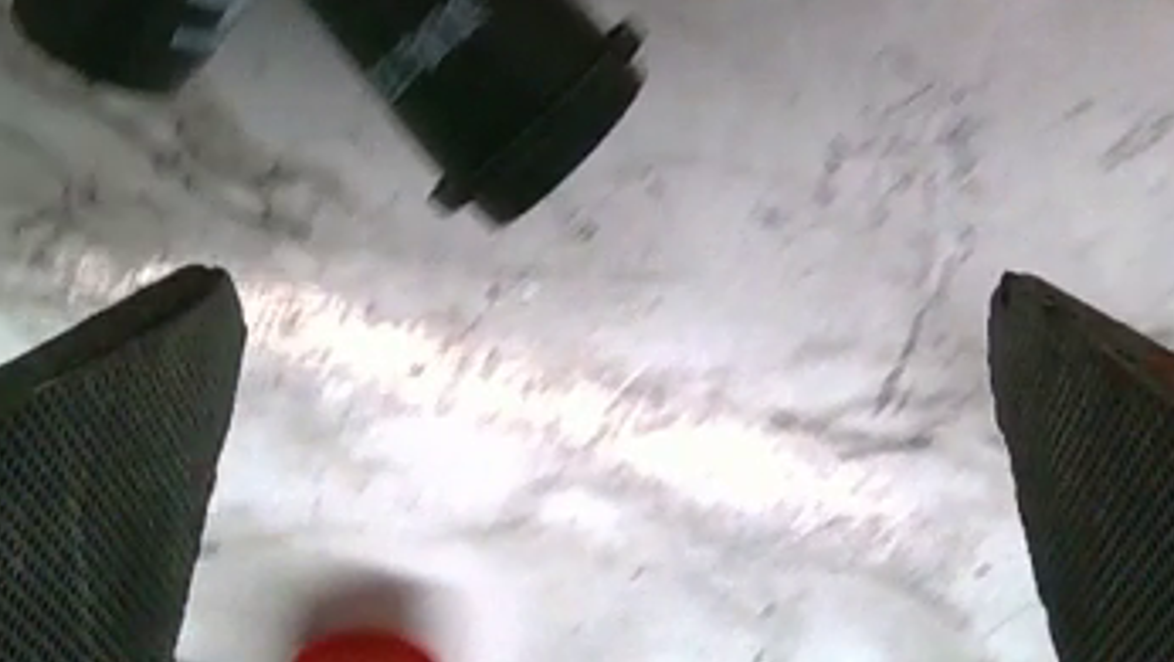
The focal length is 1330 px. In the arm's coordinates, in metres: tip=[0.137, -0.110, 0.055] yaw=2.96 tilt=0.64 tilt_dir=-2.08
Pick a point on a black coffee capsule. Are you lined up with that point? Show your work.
Black coffee capsule: pixel (507, 83)
Where the gripper would land if lowered straight down: (532, 227)
Error right in the image: about -0.004 m
Error up in the image: about 0.020 m
Image right, in the arm's axes = (cos(yaw), sin(yaw)) = (cos(2.96), sin(2.96)) = (-0.984, 0.181)
Image up, in the arm's axes = (-sin(yaw), cos(yaw)) = (-0.181, -0.984)
Move = error right * image right + error up * image up = -0.004 * (-0.984, 0.181) + 0.020 * (-0.181, -0.984) = (0.000, -0.020) m
New position = tip + move = (0.137, -0.110) + (0.000, -0.020) = (0.137, -0.130) m
Length of the move = sqrt(0.000^2 + (-0.020)^2) = 0.02000 m
Lined up (within 0.02 m)? 0.02000 >= 0.02, so no
